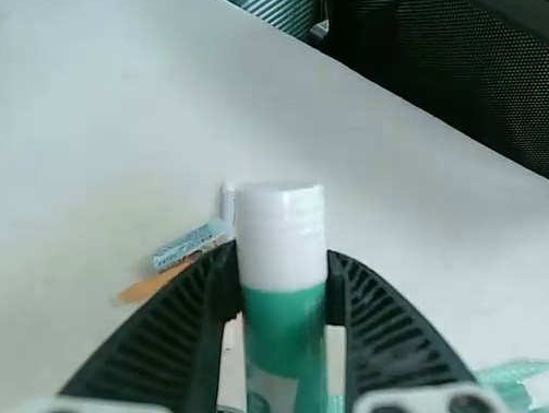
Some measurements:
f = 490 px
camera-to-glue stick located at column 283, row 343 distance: 13 cm.
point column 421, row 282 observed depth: 38 cm.
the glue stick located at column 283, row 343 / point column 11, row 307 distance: 30 cm.
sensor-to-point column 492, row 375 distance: 34 cm.
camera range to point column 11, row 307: 36 cm.
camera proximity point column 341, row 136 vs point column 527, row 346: Point column 527, row 346.
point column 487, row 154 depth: 45 cm.
